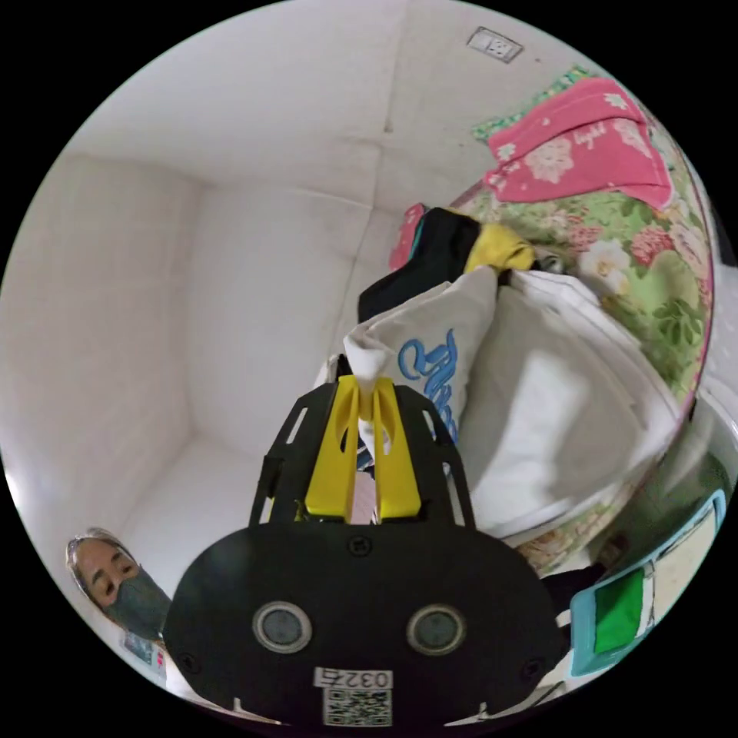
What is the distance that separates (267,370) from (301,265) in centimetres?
98.3

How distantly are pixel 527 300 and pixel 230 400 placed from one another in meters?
2.471

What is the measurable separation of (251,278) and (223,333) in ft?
1.912

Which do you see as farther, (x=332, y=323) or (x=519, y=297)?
(x=332, y=323)

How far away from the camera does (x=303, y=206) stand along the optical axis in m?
1.358

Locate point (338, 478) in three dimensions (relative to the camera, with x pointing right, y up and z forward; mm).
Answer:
(-10, -34, 66)

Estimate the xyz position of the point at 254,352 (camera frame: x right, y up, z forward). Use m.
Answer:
(-1.043, 0.214, 1.805)

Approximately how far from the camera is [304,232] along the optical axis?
1448mm

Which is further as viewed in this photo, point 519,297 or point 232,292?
point 232,292

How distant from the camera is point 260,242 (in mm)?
1448

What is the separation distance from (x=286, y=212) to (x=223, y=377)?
5.408 ft

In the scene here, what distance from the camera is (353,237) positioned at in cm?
148.3

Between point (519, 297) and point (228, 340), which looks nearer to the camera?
point (519, 297)

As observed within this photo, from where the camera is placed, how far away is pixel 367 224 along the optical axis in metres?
1.441

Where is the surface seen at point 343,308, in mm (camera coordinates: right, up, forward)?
(-207, 537, 1671)

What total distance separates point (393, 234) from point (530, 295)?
162.6 centimetres

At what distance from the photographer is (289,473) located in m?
0.066

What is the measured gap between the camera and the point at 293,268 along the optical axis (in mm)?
1552

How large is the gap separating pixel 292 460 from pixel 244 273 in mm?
2002

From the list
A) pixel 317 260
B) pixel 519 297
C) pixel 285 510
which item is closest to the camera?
pixel 285 510

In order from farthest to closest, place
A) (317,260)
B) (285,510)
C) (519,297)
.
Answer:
(317,260) > (519,297) > (285,510)

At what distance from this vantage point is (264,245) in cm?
146.1

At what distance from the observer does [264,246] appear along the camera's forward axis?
4.800 feet
